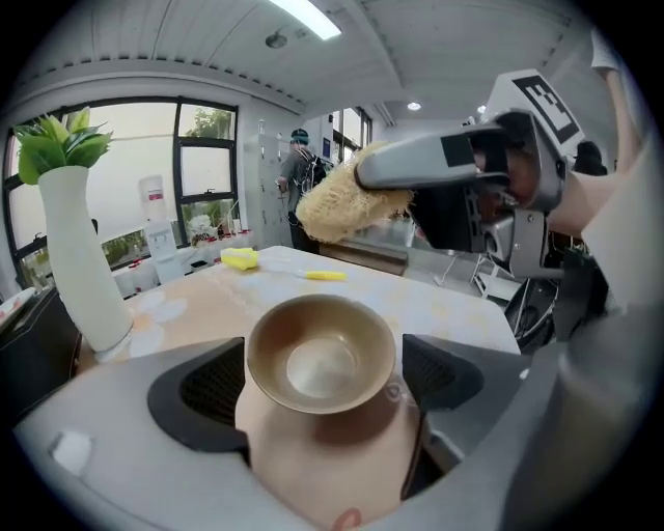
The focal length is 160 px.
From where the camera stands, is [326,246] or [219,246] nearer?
[219,246]

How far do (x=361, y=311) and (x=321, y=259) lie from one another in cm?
26.0

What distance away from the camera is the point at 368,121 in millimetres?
5462

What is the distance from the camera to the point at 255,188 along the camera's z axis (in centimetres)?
194.8

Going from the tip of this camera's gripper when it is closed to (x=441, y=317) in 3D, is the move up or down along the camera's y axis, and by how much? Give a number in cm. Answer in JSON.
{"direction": "down", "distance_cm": 3.1}

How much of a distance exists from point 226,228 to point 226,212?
12.30 inches

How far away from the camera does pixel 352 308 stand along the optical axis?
14.8cm

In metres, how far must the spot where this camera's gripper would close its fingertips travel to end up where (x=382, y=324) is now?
0.04

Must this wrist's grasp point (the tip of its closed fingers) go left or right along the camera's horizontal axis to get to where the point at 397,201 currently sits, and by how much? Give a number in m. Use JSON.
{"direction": "right", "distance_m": 0.050}

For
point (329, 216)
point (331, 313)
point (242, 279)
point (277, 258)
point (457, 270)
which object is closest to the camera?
point (329, 216)

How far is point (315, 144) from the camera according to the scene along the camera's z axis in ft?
10.06

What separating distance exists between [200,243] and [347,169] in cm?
244.1

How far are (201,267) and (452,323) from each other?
229.7 cm

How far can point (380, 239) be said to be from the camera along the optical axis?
270.3 centimetres

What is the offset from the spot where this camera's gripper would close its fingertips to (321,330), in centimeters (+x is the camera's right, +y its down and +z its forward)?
(-1.4, 1.8, 4.5)

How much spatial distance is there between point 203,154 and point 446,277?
412.0 centimetres

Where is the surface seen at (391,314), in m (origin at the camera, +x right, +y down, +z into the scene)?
(0.093, 0.077, 0.210)

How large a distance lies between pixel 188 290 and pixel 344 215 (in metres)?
0.31

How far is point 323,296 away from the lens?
16.0cm

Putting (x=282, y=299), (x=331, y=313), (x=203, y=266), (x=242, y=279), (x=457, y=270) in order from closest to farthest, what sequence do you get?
1. (x=331, y=313)
2. (x=282, y=299)
3. (x=242, y=279)
4. (x=203, y=266)
5. (x=457, y=270)

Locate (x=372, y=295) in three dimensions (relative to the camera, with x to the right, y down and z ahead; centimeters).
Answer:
(7.8, 5.6, 25.6)

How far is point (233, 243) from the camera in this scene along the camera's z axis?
2.04 metres

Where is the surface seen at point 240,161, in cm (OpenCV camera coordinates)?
(-137.5, -159.7, 203.2)

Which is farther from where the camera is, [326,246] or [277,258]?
[326,246]

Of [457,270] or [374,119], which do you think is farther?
[374,119]

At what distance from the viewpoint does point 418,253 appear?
236.2 centimetres

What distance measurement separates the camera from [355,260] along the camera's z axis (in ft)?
7.62
